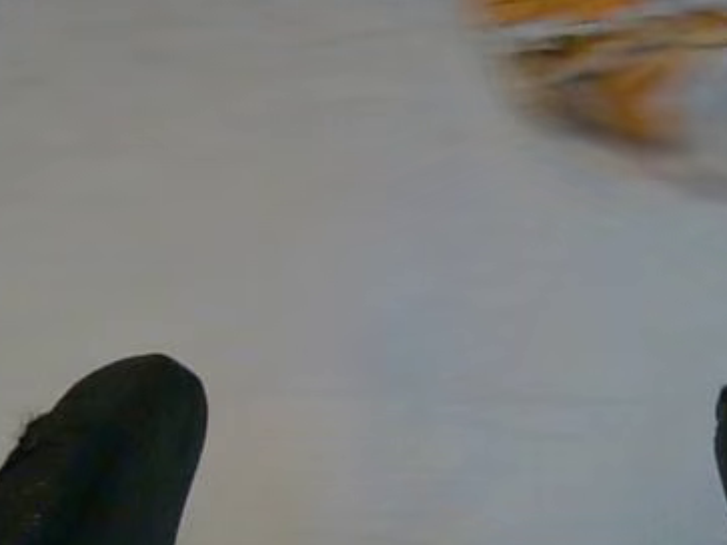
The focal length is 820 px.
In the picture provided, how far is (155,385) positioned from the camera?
94 millimetres

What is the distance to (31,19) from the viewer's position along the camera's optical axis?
90.1 cm

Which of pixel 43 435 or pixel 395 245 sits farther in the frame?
pixel 395 245

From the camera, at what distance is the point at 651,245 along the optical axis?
1.522 ft

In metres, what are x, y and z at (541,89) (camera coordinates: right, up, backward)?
(0.128, 0.130, -0.604)

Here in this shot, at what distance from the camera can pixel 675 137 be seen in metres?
0.509

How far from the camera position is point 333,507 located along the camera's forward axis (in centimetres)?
34.1

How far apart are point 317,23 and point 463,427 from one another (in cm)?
55.7

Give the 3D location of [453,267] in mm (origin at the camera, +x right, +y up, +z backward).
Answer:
(51, 1, -467)

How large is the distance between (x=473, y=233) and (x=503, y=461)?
17.5 cm

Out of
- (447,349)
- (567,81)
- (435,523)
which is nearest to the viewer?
(435,523)

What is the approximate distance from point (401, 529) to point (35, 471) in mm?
278

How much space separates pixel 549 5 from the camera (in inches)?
29.86

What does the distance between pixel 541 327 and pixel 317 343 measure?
11.5 centimetres

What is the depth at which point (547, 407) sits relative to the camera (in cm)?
37.3

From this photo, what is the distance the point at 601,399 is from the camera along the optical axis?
374mm

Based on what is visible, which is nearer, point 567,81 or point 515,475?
point 515,475

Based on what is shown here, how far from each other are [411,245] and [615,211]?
0.126 m

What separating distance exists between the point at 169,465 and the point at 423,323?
343mm

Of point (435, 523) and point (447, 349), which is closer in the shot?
point (435, 523)

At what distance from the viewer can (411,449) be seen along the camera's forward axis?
36.0 cm

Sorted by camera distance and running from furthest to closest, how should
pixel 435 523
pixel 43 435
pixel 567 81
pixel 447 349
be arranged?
1. pixel 567 81
2. pixel 447 349
3. pixel 435 523
4. pixel 43 435

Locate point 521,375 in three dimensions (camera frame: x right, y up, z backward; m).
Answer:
(0.076, -0.050, -0.391)
